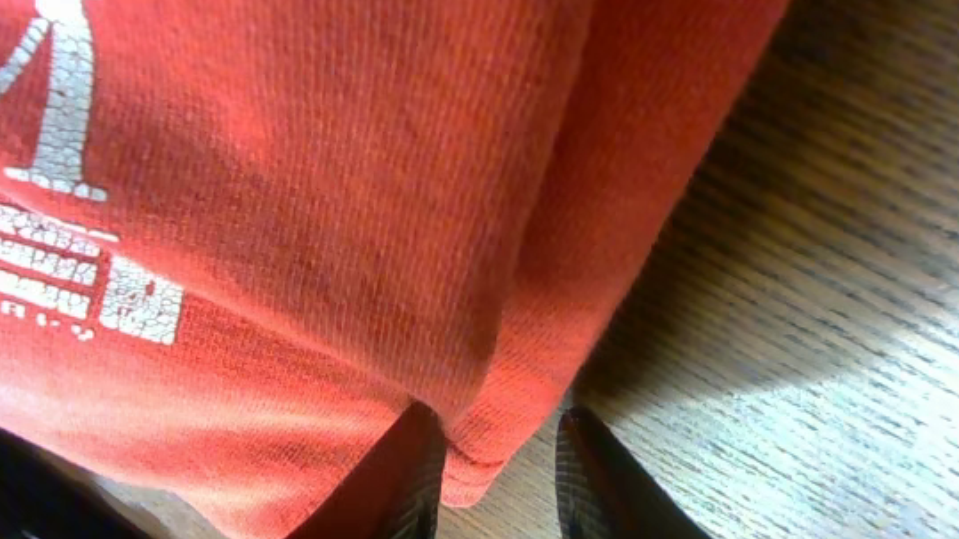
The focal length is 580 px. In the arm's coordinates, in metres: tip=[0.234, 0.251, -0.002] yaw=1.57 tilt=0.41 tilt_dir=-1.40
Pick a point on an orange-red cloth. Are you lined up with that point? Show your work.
Orange-red cloth: at (346, 118)
Going straight down, the gripper lands at: (495, 434)
Gap right in the image: about -0.016 m
Gap up in the image: about 0.054 m
Image right, in the arm's axes = (cos(yaw), sin(yaw)) = (cos(1.57), sin(1.57)) = (0.001, 1.000)
Image up, in the arm's axes = (-sin(yaw), cos(yaw)) = (-1.000, 0.001)
Move = gap right * image right + gap up * image up = -0.016 * (0.001, 1.000) + 0.054 * (-1.000, 0.001) = (-0.054, -0.016) m
Target = tip + move = (0.234, 0.251) + (-0.054, -0.016) = (0.180, 0.235) m
Distance to move = sqrt((-0.054)^2 + (-0.016)^2) = 0.056 m
Lined up (within 0.02 m)? 0.056 >= 0.02, so no
